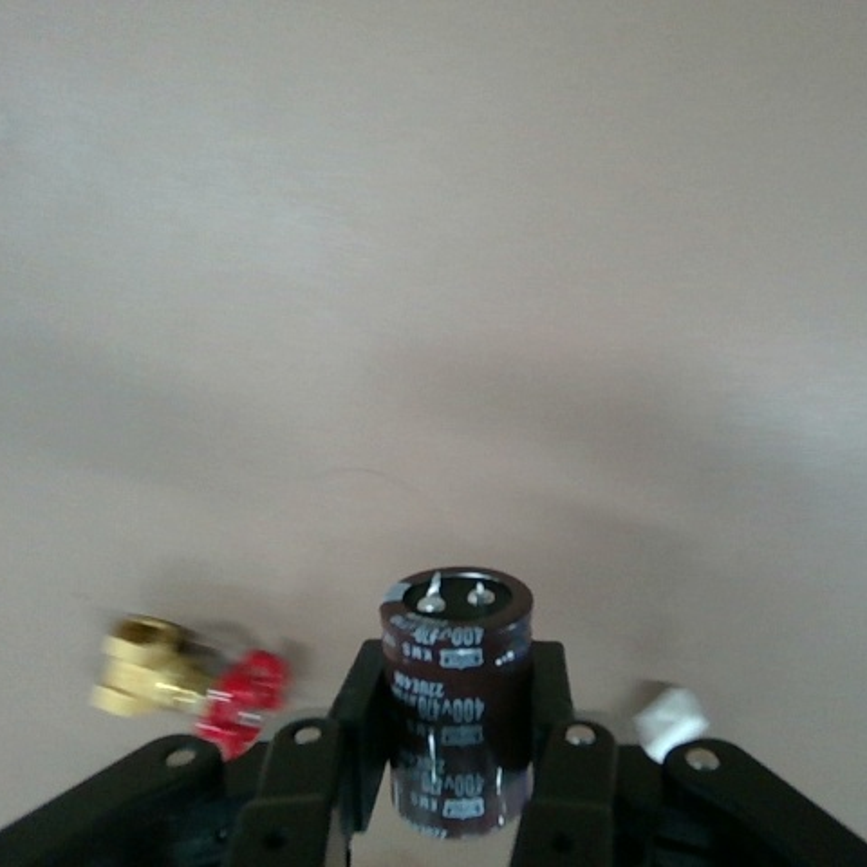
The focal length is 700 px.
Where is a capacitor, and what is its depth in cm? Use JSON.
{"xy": [454, 694], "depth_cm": 12.9}
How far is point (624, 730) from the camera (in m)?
0.33
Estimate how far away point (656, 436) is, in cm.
30.9
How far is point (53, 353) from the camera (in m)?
0.29
